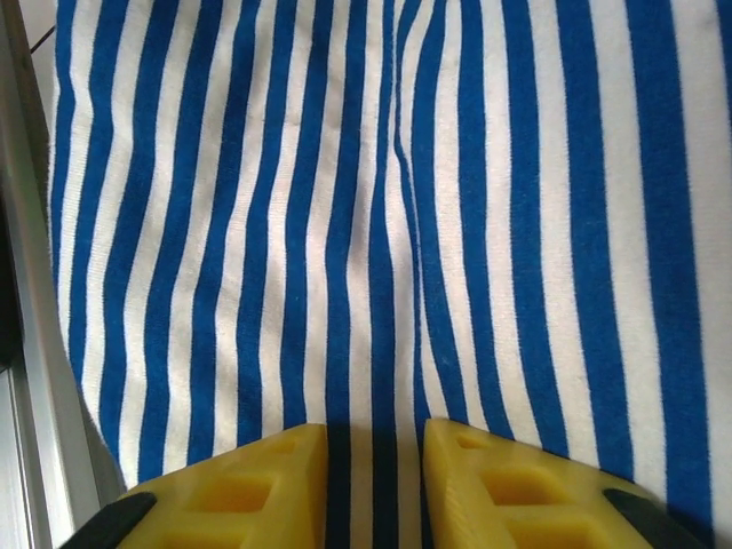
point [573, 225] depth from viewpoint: 0.063m.
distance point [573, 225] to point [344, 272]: 0.048m.
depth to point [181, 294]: 0.103m.
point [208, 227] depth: 0.105m.
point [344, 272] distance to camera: 0.097m.
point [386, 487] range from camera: 0.091m.
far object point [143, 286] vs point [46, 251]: Point [46, 251].
